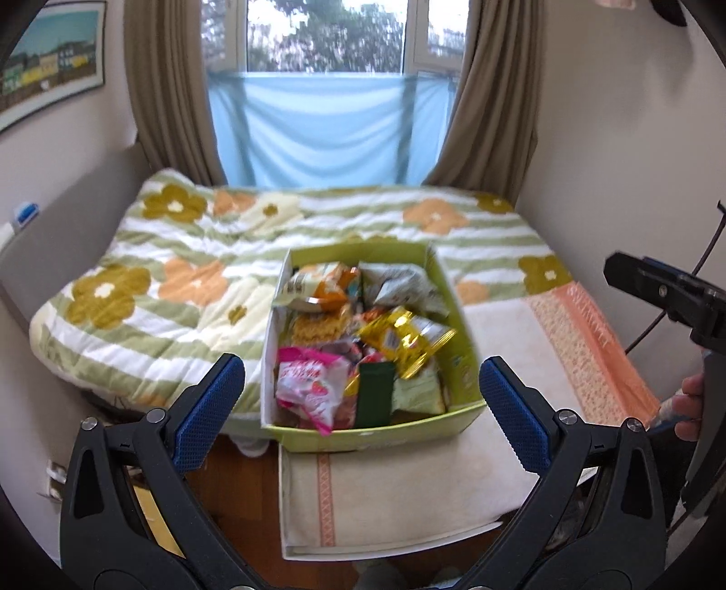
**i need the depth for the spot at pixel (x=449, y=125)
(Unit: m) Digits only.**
1.250

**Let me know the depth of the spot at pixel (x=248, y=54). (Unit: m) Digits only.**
1.024

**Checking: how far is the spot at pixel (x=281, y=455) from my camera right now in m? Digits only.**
0.295

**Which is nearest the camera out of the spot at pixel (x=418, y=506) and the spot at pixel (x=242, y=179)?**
spot at pixel (x=418, y=506)

